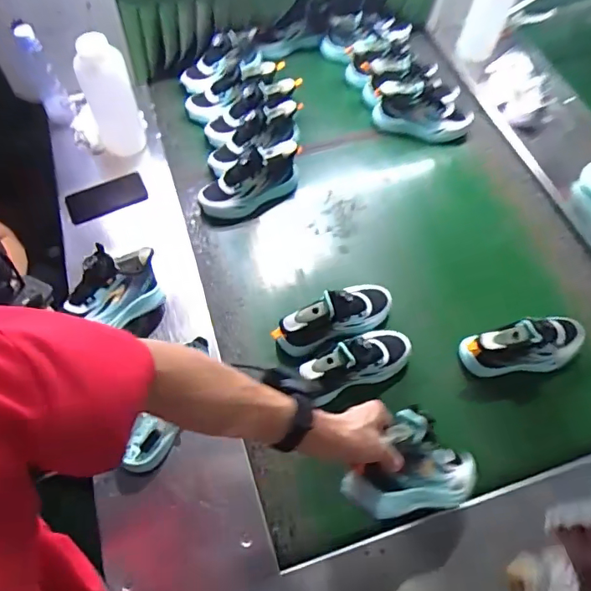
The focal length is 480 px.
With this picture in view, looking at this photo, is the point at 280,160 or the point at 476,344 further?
the point at 280,160

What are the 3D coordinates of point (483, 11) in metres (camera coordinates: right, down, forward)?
(0.470, -0.713, 1.200)

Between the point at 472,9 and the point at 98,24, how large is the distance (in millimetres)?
917

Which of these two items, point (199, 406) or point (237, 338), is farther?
point (237, 338)

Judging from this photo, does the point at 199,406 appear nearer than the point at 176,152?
Yes

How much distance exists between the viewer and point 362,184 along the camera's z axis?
1.198m

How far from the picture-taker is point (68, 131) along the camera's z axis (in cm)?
108.1

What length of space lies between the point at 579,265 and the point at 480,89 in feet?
1.672

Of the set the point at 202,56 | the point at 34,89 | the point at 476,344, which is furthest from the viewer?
the point at 202,56

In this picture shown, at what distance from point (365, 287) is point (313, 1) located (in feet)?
2.483

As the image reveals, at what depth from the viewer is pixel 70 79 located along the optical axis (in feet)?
3.586

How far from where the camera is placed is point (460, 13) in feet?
4.191

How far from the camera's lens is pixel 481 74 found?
1.227 m

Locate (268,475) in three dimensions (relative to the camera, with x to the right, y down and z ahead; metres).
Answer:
(-0.046, 0.297, 0.805)

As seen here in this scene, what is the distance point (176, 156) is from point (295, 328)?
535 mm

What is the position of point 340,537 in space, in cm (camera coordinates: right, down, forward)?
(6.7, 36.8, 75.4)

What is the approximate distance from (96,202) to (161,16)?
1.489 feet

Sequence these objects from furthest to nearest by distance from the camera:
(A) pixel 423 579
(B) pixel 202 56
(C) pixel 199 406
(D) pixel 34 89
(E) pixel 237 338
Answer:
(B) pixel 202 56 → (D) pixel 34 89 → (E) pixel 237 338 → (A) pixel 423 579 → (C) pixel 199 406

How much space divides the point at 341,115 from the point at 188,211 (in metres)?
0.464

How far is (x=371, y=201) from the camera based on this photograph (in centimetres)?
108.6

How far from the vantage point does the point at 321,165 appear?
1.160 meters

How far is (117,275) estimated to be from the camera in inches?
30.37

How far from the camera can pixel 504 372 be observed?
888mm
